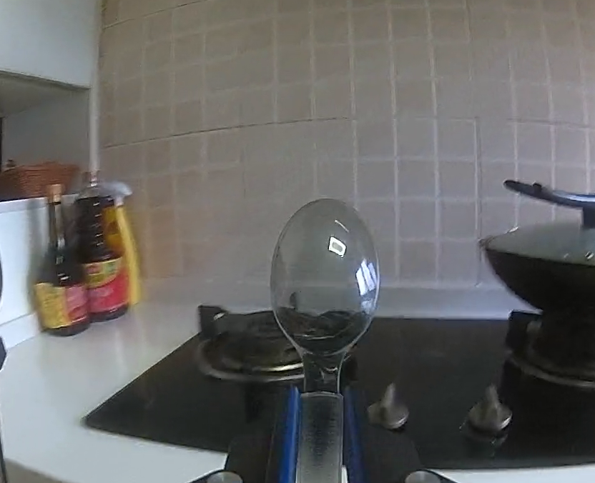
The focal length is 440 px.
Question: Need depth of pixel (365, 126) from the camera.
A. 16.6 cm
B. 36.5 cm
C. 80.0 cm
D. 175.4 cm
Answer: C

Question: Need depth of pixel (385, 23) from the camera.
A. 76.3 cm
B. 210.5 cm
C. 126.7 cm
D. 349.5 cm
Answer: A

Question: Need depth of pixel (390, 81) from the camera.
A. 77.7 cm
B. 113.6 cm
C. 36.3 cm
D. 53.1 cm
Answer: A

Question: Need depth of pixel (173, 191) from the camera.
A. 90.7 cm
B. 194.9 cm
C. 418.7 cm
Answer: A

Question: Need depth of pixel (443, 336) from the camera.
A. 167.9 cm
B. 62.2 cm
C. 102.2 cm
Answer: B

